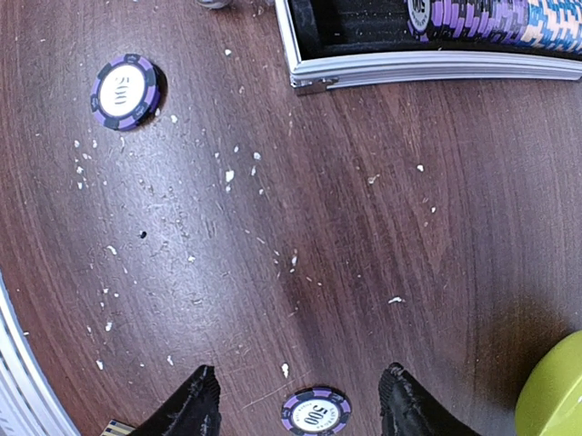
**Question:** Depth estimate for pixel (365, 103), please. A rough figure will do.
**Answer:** The depth is 14 centimeters.

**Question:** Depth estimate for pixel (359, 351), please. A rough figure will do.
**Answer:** The depth is 15 centimeters.

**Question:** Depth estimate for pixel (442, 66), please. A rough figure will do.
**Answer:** The depth is 11 centimeters.

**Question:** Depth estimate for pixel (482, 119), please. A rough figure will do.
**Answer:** The depth is 14 centimeters.

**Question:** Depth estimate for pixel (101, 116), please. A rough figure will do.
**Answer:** The depth is 13 centimeters.

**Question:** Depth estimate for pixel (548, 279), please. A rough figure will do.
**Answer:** The depth is 15 centimeters.

